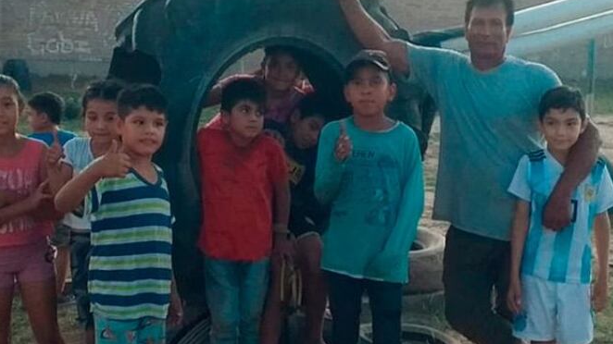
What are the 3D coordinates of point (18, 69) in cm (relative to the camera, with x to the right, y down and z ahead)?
(-578, -206, 2146)

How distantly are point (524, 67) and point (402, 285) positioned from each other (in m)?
1.05

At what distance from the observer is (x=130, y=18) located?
15.7 feet

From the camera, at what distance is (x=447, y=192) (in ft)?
15.0

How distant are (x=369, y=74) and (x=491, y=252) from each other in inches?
38.2

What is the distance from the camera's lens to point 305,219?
523 cm

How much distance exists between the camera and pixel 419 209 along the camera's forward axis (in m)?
4.22

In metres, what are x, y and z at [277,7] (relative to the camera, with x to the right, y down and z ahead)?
(-0.13, -0.76, 4.88)

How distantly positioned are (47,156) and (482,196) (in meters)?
1.79

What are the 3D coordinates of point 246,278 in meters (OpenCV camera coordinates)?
(-0.25, 0.44, 4.41)

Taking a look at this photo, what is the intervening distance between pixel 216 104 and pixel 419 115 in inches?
40.9

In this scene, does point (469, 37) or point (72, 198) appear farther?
point (469, 37)

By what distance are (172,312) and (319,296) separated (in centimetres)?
76

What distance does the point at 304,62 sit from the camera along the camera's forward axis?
209 inches

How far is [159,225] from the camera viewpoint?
3.81m

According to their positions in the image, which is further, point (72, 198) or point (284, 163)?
point (284, 163)

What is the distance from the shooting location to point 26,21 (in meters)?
22.3

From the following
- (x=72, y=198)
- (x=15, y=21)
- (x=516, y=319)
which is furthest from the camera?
(x=15, y=21)

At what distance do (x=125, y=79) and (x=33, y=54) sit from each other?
18.6m

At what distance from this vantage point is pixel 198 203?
4594 mm

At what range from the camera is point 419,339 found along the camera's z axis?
19.6 feet

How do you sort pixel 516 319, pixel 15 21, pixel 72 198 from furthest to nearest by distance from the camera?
pixel 15 21, pixel 516 319, pixel 72 198
